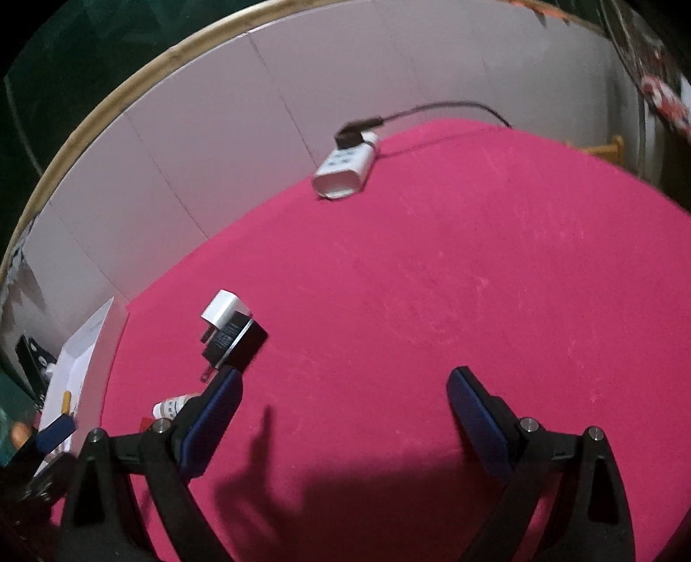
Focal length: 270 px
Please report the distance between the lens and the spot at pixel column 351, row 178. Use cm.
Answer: Its depth is about 26.9 centimetres.
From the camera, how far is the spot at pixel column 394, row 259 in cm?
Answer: Depth: 18.0 centimetres.
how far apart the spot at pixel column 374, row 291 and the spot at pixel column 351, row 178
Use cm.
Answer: The distance is about 15.3 centimetres.
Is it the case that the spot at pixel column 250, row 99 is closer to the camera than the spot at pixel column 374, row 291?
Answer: No
